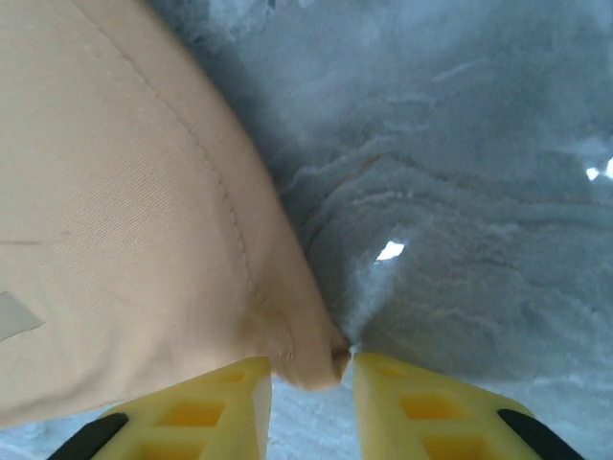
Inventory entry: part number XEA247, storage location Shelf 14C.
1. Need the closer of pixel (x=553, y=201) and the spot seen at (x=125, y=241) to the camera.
pixel (x=553, y=201)
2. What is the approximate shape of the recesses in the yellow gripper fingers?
Roughly rectangular
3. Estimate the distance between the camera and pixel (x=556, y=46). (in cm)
5.1
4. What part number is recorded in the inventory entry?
The recorded part number is XEA247.
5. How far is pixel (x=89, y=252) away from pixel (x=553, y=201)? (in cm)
10.8
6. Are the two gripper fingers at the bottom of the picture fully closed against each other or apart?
Apart, with a gap
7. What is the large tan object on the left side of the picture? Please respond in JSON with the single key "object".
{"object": "cloth"}
